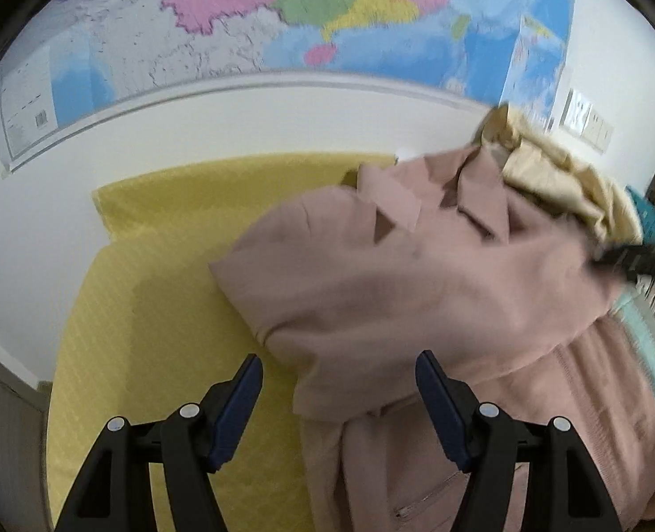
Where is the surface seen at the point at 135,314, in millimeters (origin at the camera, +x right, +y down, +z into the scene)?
(-173, 39, 200)

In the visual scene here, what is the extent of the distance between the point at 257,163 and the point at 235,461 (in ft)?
1.029

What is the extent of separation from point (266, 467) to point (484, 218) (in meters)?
0.338

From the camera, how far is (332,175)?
0.346 meters

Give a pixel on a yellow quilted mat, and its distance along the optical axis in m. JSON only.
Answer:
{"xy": [169, 301], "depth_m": 0.214}

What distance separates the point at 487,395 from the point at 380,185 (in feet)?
0.747

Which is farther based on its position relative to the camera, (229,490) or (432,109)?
(432,109)

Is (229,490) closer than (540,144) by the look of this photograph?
Yes

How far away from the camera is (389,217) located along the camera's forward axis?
0.827 feet

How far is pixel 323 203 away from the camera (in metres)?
0.246

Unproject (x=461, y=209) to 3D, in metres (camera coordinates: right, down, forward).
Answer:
(0.170, -0.074, 0.316)

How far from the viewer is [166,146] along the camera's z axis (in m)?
0.282

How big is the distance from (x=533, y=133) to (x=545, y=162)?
48mm

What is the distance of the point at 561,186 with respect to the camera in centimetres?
26.5

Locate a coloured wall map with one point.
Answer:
(293, 35)

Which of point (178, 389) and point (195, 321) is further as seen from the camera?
point (195, 321)

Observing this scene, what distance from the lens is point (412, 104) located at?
30.8cm

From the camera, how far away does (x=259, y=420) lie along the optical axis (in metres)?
0.149

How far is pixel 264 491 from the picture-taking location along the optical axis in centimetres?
11.6
